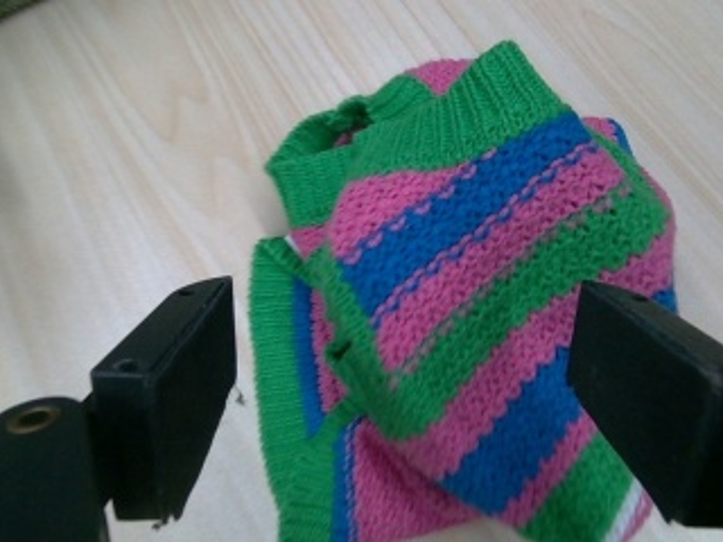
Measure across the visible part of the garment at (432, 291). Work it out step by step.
True size ≈ 13.6 cm
Edges: (251, 291), (674, 291)
Size in pixels = 674 - 251 = 423 px
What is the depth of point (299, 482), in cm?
16.0
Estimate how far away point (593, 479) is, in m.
0.115
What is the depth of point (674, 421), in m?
0.068
